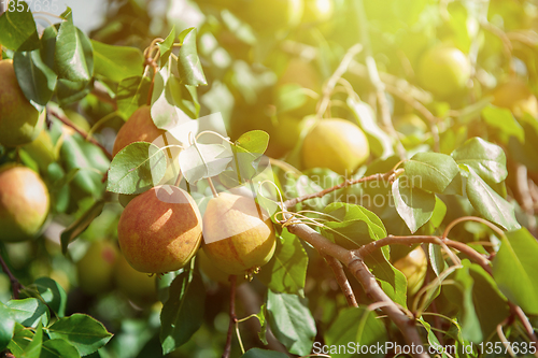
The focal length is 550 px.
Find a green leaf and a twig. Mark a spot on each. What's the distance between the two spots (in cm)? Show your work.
Green leaf: at (182, 311), depth ≈ 47.3 cm
Twig: at (336, 188), depth ≈ 44.1 cm
Difference across the image ≈ 16.7 cm
Depth difference = 47.3 − 44.1 = 3.2 cm
Straight-line distance = √(difference across the image² + depth difference²) = √(16.7² + 3.2²) = 17.0 cm
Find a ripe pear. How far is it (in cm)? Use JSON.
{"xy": [159, 230], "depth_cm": 38.6}
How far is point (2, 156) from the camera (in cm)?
56.1
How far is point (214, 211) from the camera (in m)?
0.407
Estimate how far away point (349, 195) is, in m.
0.492
